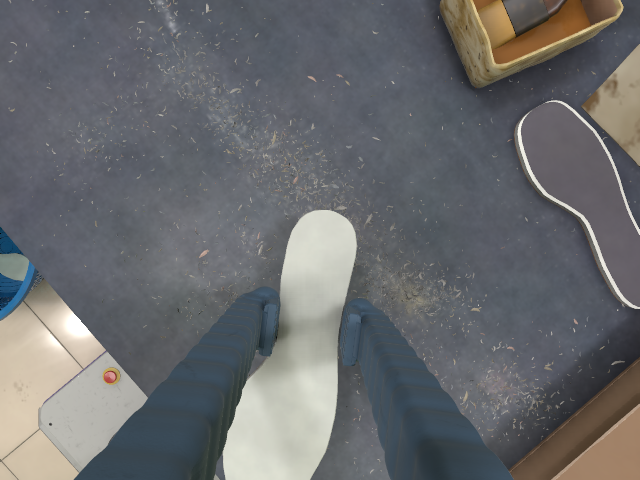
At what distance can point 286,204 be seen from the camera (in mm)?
387

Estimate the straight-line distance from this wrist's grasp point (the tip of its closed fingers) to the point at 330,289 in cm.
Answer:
3.2

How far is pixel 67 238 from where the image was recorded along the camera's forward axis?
37.9cm

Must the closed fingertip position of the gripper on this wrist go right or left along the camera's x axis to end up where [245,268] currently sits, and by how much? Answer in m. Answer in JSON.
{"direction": "left", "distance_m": 0.070}

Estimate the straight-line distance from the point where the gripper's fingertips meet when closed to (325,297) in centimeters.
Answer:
2.4

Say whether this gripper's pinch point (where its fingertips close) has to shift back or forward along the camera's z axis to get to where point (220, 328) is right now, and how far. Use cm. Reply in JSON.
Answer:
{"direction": "back", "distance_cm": 10.4}

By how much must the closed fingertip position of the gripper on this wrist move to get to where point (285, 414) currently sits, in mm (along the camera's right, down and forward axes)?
(-20, 74, 5)

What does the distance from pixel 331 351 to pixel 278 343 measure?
0.142 feet

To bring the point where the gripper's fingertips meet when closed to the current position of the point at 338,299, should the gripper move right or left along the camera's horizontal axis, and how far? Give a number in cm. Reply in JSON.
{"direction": "right", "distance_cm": 2.3}

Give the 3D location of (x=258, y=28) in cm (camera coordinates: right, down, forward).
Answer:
(-6.4, -21.9, 38.4)

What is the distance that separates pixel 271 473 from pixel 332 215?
21.5 cm

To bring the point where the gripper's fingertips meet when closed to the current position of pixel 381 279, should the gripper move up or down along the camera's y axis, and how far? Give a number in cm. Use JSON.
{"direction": "up", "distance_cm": 2.5}

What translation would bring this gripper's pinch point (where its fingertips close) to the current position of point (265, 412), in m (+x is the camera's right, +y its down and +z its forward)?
(-0.036, 0.073, 0.004)

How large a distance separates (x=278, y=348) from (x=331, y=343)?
0.04m

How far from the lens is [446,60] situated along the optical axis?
1.285 feet

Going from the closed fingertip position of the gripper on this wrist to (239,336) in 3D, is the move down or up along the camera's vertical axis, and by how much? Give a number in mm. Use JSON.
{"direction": "up", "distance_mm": 19}

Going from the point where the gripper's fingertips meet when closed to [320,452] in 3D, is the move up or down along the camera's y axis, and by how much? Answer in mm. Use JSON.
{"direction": "down", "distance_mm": 106}

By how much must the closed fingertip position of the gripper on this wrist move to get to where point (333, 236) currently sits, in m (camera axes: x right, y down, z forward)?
(0.019, -0.070, 0.004)

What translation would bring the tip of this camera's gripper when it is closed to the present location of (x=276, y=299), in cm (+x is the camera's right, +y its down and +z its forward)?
(-2.5, -2.2, -1.6)

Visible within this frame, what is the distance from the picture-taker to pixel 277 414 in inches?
11.82
